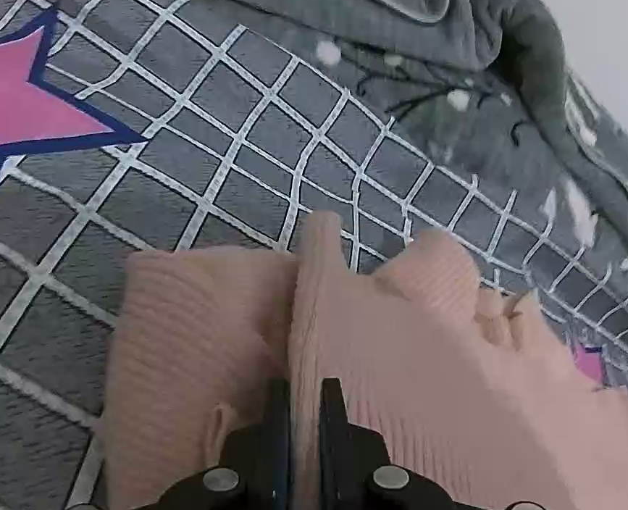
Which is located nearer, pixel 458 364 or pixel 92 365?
pixel 92 365

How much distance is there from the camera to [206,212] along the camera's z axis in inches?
7.85

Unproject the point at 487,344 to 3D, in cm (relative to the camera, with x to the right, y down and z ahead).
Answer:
(9.6, 4.8, 22.8)

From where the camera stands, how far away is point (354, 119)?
0.301 metres

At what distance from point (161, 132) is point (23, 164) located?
0.256ft

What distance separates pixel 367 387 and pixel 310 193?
0.463 feet

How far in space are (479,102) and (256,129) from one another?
0.625 ft

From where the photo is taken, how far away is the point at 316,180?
0.284 meters

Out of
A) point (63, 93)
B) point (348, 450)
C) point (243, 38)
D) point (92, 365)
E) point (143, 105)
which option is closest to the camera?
point (348, 450)

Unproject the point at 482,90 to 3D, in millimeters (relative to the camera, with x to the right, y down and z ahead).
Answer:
(143, -141, 342)

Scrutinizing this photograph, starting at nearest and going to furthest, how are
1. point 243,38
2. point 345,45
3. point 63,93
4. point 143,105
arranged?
1. point 63,93
2. point 143,105
3. point 243,38
4. point 345,45

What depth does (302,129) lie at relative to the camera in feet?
0.936

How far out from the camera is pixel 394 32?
31.7 cm

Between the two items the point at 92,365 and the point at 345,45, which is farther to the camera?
the point at 345,45

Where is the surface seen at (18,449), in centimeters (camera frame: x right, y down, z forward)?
(-7.8, 5.1, 9.1)

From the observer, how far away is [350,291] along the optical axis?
0.635ft

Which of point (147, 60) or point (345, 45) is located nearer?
point (147, 60)

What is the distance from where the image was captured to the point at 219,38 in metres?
0.252

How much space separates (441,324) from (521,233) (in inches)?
7.41

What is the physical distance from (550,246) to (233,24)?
30.7 centimetres

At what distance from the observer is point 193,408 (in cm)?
9.9

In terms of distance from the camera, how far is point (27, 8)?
198mm

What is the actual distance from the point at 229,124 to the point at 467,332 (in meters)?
0.183
